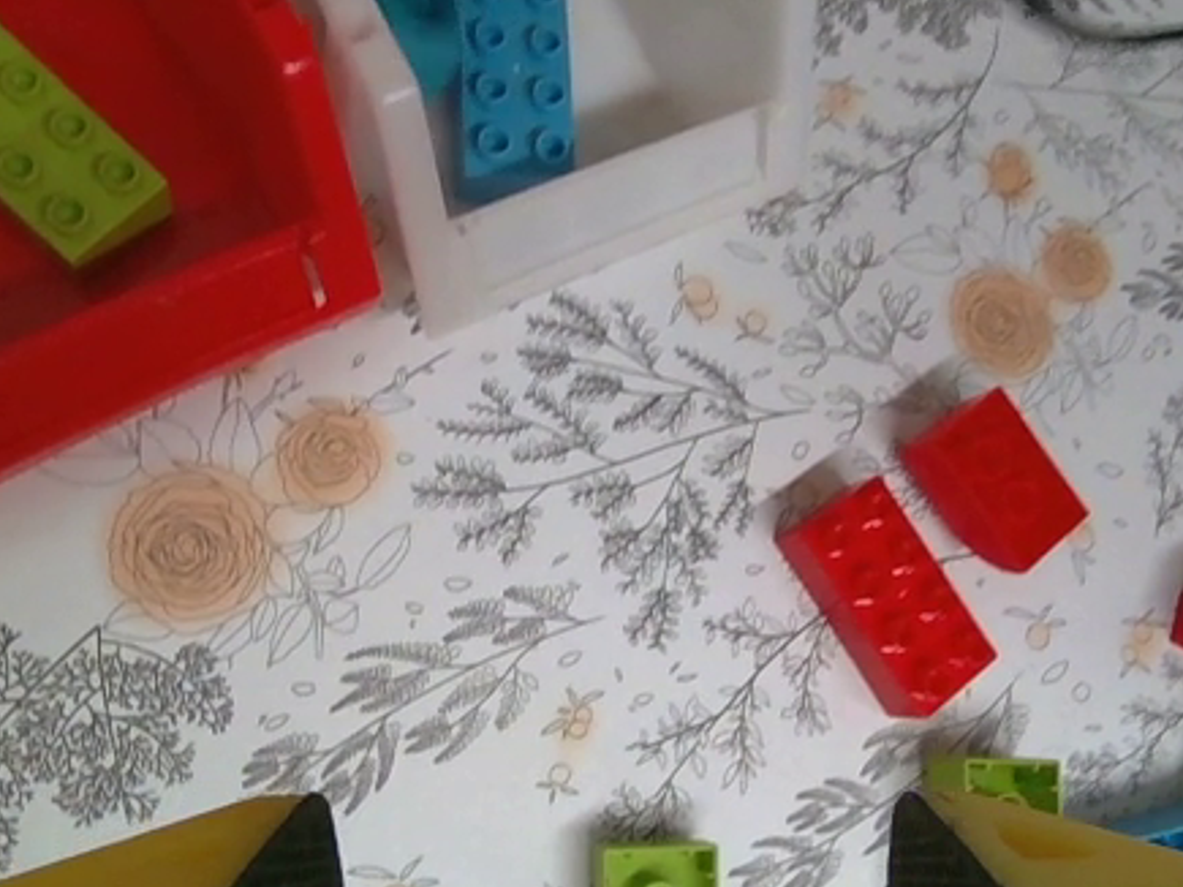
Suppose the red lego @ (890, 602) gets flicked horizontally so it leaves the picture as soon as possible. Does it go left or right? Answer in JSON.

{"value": "right"}

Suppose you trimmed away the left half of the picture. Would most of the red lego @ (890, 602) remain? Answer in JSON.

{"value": "yes"}

